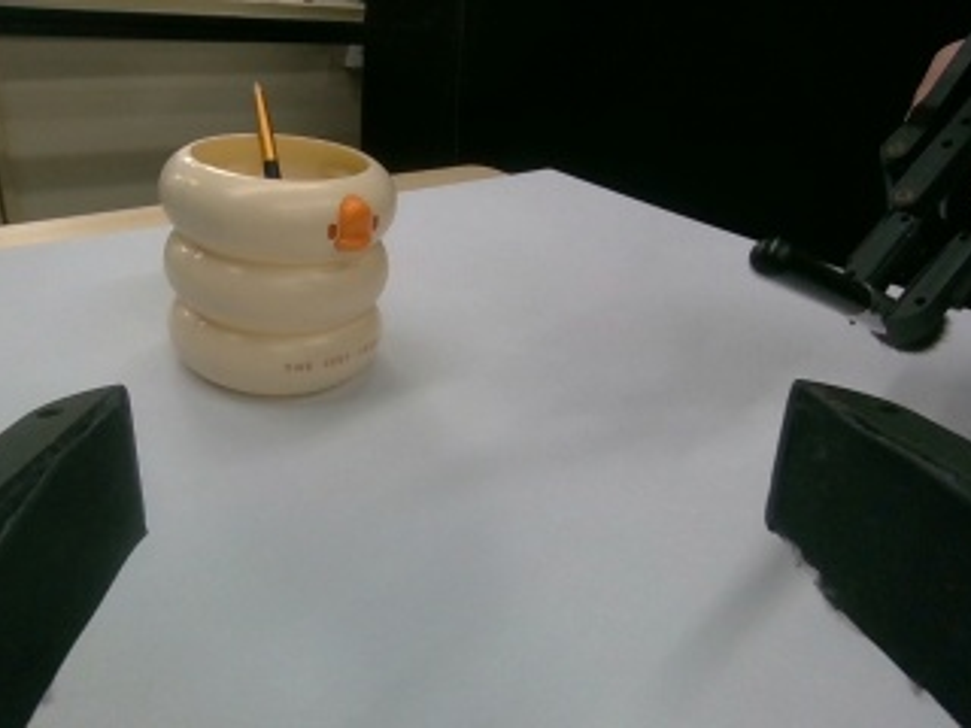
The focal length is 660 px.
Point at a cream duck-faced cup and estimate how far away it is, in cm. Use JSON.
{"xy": [274, 247], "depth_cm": 25.8}
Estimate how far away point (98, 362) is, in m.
0.311
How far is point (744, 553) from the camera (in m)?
0.248
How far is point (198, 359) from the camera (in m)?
0.294
